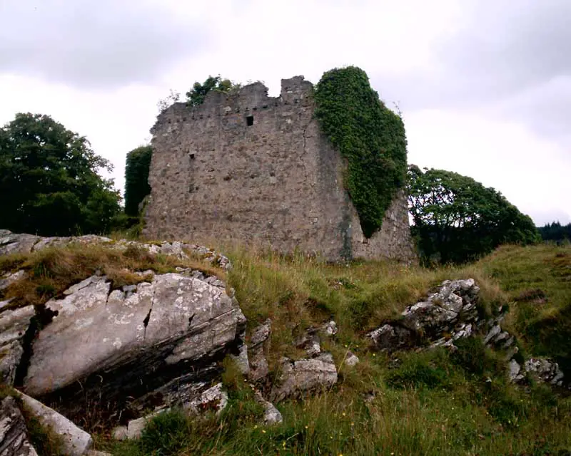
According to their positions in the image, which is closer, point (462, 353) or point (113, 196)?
point (462, 353)

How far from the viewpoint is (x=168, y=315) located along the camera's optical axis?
5.88m

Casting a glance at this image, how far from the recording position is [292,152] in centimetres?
1459

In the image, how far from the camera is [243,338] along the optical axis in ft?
21.2

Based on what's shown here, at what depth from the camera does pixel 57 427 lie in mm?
4539

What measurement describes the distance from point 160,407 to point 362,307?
4901 millimetres

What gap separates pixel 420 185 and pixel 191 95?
12610 millimetres

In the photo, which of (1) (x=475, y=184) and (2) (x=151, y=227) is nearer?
(2) (x=151, y=227)

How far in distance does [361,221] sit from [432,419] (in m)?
8.51

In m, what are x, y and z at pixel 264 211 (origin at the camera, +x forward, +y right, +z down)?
(14.60, -0.64, -0.51)

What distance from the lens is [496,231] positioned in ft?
62.4

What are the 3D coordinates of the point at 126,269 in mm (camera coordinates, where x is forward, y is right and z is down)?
(6305, -2099, 552)

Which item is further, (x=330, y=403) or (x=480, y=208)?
(x=480, y=208)

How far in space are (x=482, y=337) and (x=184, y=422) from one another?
6021 mm

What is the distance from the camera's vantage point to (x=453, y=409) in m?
6.76

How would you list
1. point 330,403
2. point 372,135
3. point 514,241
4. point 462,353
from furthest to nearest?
point 514,241
point 372,135
point 462,353
point 330,403

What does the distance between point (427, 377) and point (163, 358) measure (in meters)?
4.31

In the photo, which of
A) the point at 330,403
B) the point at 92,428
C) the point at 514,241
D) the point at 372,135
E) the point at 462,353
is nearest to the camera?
the point at 92,428

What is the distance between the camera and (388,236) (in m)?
15.6

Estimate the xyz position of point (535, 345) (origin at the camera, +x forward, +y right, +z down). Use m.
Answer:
(9.74, 5.11, 2.40)

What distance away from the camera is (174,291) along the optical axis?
6.16 metres

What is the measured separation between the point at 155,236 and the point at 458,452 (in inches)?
502

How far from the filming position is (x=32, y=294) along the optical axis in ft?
18.7
